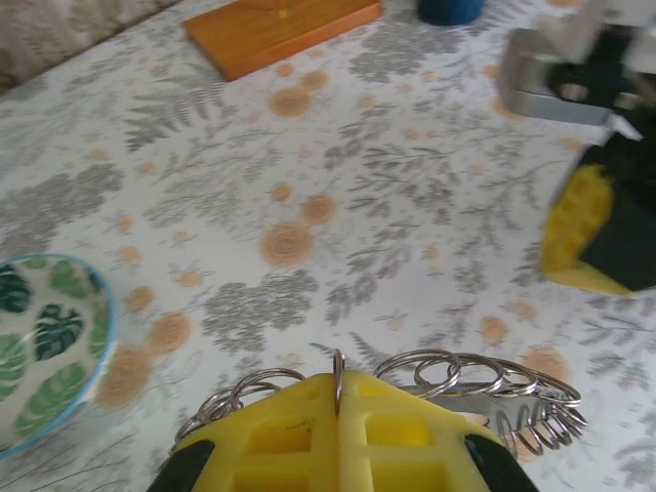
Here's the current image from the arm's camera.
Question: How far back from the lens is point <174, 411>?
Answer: roughly 252 mm

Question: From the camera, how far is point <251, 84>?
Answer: roughly 428 mm

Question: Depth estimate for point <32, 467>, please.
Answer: roughly 239 mm

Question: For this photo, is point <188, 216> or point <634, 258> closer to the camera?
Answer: point <634, 258>

